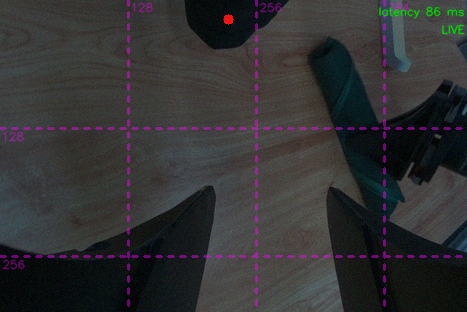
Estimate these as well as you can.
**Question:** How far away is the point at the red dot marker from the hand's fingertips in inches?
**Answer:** My estimate: 3.8 inches.

